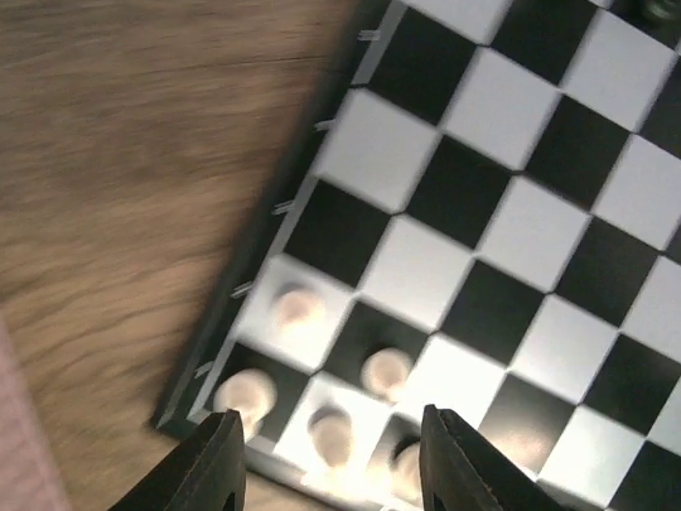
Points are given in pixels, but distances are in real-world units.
**How far is the spot at pixel column 66, row 146 to the spot at pixel column 88, row 469? Reply in plain English.**
About 124mm apart.

**I'd like the distance from the camera to the spot at pixel column 88, row 469. Reply in plain English.**
Somewhere near 189mm.

**What's the distance to the spot at pixel column 230, row 336 from the camera position? Reply in plain English.**
172mm from the camera.

**What depth does the camera see the spot at pixel column 29, row 438 at? Reply in plain English.**
Around 177mm.

**What's the z-distance of the spot at pixel column 66, row 146 from the camera? Reply in plain English.**
Approximately 177mm.

